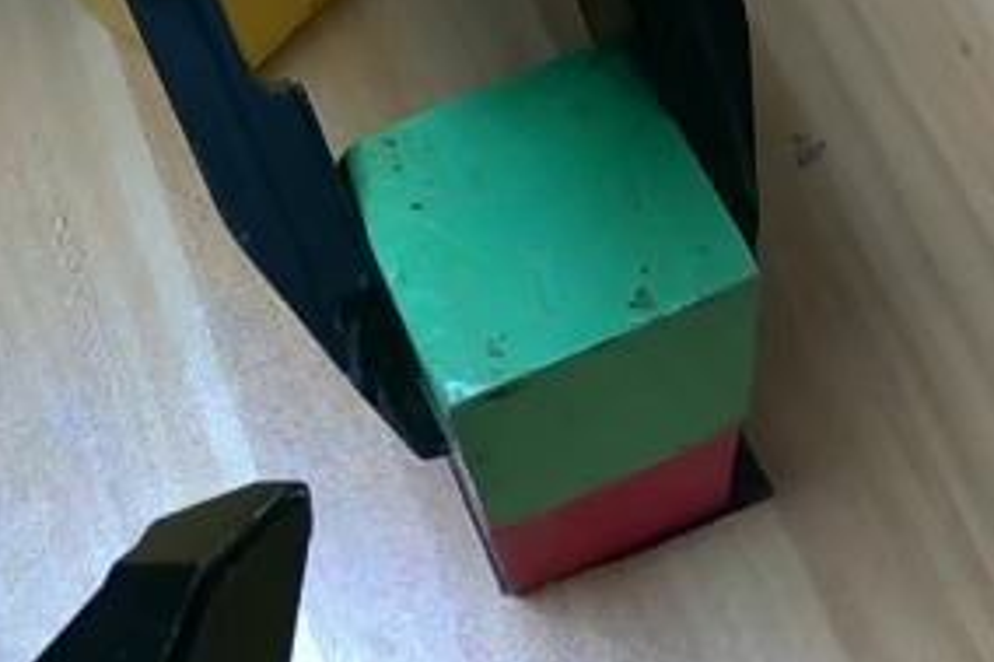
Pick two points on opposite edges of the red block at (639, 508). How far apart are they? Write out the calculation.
Real span ~ 4.2 cm
Edges: (498, 568), (733, 470)
Span in pixels = sqrt((733 - 498)**2 + (568 - 470)**2) = 255 px
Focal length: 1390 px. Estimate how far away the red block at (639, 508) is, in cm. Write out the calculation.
Distance = focal length * real span / span in pixels = 1390 * 4.2 / 255 = 22.9 cm
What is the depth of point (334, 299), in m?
0.181
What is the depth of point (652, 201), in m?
0.177
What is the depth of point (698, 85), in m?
0.187
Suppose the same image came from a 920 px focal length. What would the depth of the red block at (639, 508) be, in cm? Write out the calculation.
Distance = focal length * real span / span in pixels = 920 * 4.2 / 255 = 15.2 cm
